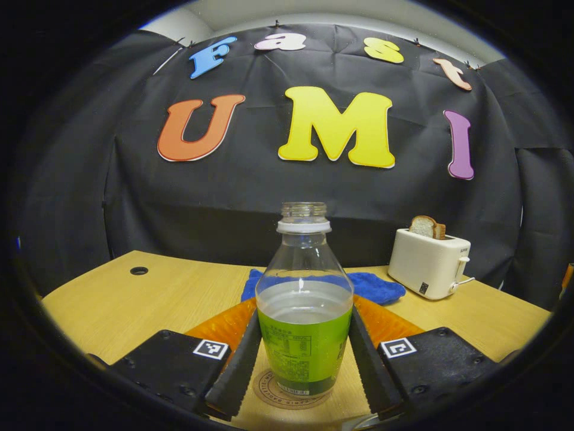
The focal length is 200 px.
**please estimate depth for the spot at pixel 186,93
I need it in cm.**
49.9 cm

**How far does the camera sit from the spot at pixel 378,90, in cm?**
44.9 cm

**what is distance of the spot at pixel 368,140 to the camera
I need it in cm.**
46.2 cm

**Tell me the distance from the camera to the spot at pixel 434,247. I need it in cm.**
30.7 cm

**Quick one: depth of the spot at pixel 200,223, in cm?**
49.0 cm

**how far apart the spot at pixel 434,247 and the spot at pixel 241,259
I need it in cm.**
47.8 cm

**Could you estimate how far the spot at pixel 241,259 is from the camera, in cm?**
50.5 cm

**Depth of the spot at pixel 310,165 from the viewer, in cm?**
47.3 cm

